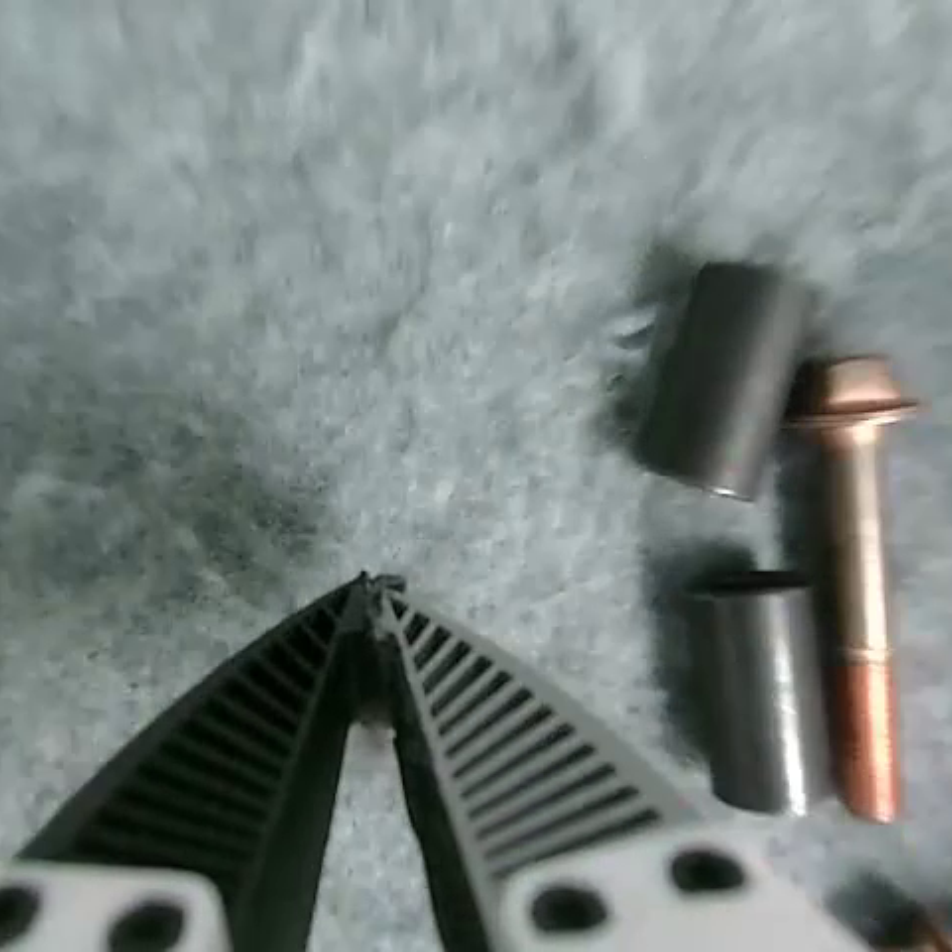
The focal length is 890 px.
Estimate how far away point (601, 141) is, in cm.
14.1
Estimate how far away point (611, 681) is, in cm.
14.4
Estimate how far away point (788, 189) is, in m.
0.141
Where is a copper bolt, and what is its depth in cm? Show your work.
Position in the image: (849, 397)
Edges: (838, 770), (855, 358)
Size in the image = sqrt((855 - 838)^2 + (770 - 358)^2) = 412 px
Physical size: about 6.5 cm
Depth = focal length * physical size / size in the image = 890 * 6.5 / 412 = 14.0 cm
